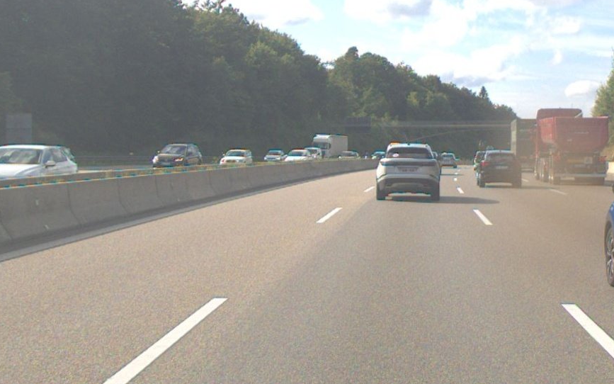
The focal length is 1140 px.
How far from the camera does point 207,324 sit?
10.2 meters

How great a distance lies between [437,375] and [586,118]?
44.4 meters

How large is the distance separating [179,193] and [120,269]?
16.1 metres

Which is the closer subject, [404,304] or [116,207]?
[404,304]

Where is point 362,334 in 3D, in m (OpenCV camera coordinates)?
(0.46, 1.13, 9.53)

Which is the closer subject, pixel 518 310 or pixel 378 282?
pixel 518 310

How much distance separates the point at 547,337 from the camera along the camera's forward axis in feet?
30.5

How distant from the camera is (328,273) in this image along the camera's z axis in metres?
14.2

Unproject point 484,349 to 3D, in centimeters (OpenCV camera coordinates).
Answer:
(138, 117, 885)

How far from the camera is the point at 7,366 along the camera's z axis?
327 inches

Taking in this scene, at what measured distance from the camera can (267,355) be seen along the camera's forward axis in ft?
27.9

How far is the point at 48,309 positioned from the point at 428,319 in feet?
11.9

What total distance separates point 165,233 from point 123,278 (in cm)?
693

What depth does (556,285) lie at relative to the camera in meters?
12.8

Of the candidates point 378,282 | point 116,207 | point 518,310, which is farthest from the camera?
point 116,207

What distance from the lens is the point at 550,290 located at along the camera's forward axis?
1242 cm

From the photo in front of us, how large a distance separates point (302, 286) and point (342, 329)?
9.67 ft

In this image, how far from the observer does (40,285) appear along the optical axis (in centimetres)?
1305

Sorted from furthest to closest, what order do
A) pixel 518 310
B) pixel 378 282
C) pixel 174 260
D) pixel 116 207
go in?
pixel 116 207, pixel 174 260, pixel 378 282, pixel 518 310

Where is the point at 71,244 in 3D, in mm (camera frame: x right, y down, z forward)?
(-3692, 783, 18592)

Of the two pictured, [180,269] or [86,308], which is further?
[180,269]

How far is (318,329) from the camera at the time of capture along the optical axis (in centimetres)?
989

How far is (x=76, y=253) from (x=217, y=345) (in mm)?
8283
